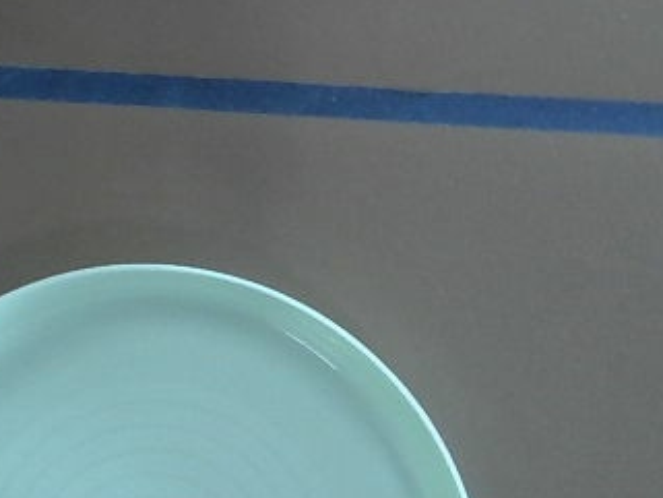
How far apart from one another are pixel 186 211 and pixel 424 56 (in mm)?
83

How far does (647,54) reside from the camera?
0.282 meters

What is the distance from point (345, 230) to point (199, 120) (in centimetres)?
5.4

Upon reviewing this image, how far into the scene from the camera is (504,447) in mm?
286

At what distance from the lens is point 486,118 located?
0.282m

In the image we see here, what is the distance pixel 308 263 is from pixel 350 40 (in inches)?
2.61

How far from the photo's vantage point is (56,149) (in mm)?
278

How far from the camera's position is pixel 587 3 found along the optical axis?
28.1cm

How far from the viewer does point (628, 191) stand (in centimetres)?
28.4

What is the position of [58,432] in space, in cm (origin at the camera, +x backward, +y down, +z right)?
(-27.7, 5.4, -8.0)

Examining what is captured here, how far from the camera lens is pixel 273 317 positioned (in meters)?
0.272

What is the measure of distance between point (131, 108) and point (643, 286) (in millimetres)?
156

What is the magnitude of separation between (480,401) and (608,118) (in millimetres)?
89

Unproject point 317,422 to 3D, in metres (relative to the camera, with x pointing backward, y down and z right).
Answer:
(-0.279, 0.050, -0.004)

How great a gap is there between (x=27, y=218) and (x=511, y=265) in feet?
0.467

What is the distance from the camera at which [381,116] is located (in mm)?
281

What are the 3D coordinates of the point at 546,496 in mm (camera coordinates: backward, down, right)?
(-286, 71, 61)

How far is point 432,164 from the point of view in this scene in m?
0.282
